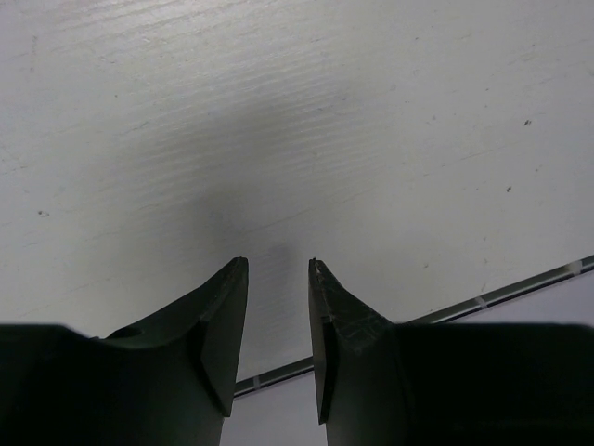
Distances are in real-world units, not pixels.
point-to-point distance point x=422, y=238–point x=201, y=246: 117 millimeters.
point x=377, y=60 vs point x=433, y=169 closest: Point x=377, y=60.
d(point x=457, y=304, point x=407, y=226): 70 millimeters.
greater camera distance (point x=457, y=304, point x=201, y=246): Point x=457, y=304.
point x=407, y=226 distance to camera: 193 millimeters.
